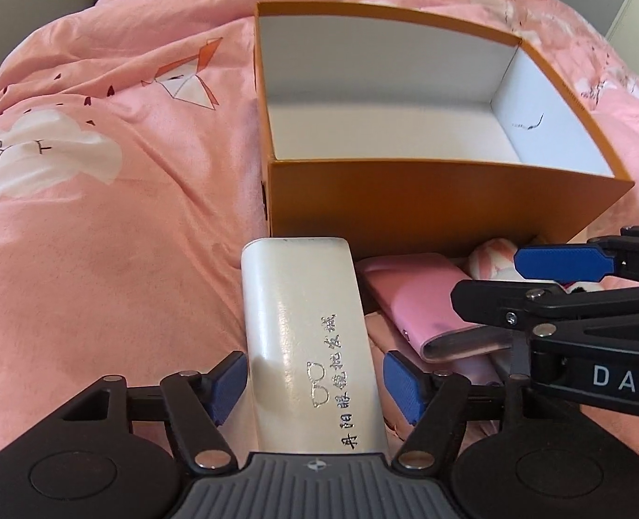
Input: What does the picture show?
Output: A black gripper with blue pads is positioned around a white case on pink bedding, with an open box behind it.
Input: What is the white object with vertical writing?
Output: A case, likely for glasses
Input: Which has the larger distance to the camera, the pink duvet located at 106,244 or the point at 553,206?
Output: the point at 553,206
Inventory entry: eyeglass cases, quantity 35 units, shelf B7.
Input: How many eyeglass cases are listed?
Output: 35 units
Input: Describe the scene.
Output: An open, empty box with orange-brown outer sides and a white inside sits on pink bedding printed with clouds and a fox-like shape. In front of it are a white case with dark vertical writing and a pink case, with a few other soft items partly hidden nearby. Black gripper parts with blue pads reach in from the bottom and right of the view.
Input: what's the gap in depth from the point at 84,469 to the orange box located at 431,198
Output: 15.0 cm
Input: Does the camera see the point at 207,179 at a greater distance than the point at 556,266? Yes or no?
Output: yes
Input: From this vantage point, how far off is the point at 57,363?
Output: 10.1 cm
